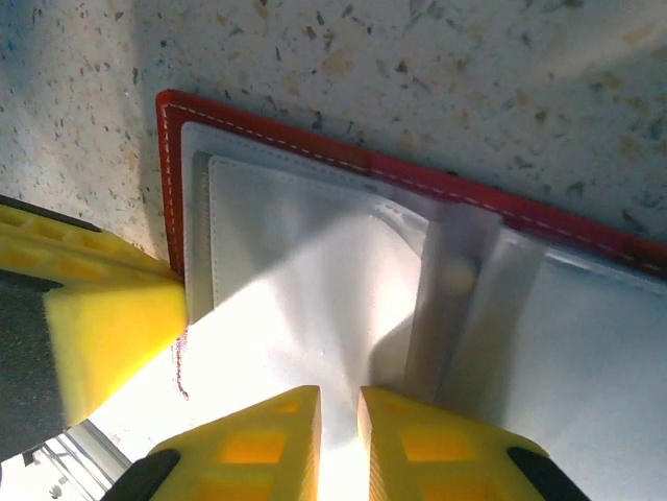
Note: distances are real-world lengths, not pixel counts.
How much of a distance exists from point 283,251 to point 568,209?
0.193 ft

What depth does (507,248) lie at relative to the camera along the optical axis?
68 mm

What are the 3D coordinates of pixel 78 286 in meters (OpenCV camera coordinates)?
(-0.056, 0.007, 0.089)

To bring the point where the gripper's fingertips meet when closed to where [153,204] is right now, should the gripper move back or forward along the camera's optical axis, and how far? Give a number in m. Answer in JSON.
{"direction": "forward", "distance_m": 0.029}

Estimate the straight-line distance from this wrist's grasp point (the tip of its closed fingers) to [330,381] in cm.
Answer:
1.2

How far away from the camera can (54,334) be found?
0.281ft

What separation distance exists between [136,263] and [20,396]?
4.1 cm

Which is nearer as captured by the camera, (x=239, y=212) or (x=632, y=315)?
(x=632, y=315)

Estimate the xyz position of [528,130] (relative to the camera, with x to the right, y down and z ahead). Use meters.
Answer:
(0.030, -0.019, 0.063)

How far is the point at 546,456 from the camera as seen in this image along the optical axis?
0.060 meters

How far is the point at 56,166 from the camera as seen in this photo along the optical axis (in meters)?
0.146

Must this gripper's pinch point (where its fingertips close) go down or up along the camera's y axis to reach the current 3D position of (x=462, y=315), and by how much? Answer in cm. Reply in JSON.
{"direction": "up", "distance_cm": 2.3}

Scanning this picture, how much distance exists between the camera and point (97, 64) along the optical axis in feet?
0.375

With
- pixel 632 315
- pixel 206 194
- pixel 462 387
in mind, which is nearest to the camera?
pixel 632 315

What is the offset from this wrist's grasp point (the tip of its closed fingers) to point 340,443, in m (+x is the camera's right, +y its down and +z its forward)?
(0.000, 0.018, 0.020)

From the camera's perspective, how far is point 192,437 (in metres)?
0.067

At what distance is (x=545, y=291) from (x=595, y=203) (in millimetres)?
16

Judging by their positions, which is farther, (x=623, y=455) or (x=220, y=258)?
(x=220, y=258)

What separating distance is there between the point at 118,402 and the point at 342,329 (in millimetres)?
149

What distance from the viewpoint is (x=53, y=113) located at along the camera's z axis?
13.5 cm

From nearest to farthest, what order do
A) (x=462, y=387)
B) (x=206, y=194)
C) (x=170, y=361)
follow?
(x=462, y=387) < (x=206, y=194) < (x=170, y=361)

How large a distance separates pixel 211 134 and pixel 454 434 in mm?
80

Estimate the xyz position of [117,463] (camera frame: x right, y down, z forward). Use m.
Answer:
(-0.118, 0.113, 0.219)

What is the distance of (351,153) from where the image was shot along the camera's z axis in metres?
0.079

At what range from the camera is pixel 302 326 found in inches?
4.01

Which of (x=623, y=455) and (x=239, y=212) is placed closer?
(x=623, y=455)

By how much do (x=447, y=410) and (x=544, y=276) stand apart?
31mm
